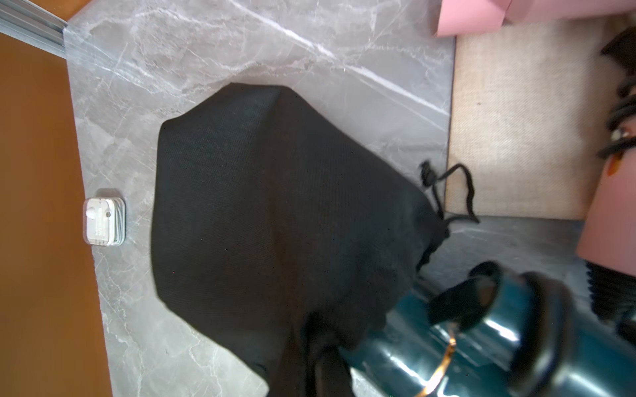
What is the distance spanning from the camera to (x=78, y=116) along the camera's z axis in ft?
1.088

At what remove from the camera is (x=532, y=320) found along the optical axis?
0.075 metres

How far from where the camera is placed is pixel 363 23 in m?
0.197

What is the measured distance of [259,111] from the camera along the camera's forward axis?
20.5 cm

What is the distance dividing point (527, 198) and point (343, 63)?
17.4 centimetres

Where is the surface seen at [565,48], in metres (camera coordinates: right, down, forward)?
(0.170, -0.092, 0.149)

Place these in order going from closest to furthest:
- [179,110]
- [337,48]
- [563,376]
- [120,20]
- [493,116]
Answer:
[563,376] < [493,116] < [337,48] < [179,110] < [120,20]

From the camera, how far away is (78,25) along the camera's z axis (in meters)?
0.331

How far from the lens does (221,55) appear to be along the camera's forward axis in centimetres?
24.6

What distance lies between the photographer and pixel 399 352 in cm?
10.4

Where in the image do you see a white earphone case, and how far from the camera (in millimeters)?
[103, 220], 291 millimeters

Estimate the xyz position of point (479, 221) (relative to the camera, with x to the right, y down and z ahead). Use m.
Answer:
(0.127, 0.018, 0.168)

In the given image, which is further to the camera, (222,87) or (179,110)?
(179,110)

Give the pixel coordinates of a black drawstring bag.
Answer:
(275,205)

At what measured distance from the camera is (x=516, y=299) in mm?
77

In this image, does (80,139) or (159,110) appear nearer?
(159,110)

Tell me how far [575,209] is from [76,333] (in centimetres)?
57.6

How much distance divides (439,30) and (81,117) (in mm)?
465

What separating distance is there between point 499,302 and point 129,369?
0.419 meters

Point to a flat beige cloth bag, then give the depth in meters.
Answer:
(515, 119), 0.157 meters
